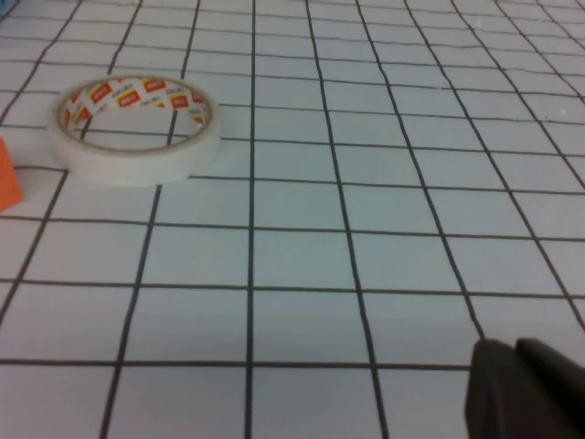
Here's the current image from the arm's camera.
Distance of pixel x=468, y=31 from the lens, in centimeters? Roughly 49.6 centimeters
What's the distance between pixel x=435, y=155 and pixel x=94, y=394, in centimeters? Roughly 24.1 centimeters
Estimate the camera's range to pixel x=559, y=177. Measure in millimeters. Roughly 339 millimeters
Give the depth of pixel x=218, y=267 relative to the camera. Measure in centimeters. Roughly 25.5 centimeters
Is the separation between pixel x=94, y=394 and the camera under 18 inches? Yes
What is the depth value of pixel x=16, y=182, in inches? Roughly 10.5 inches
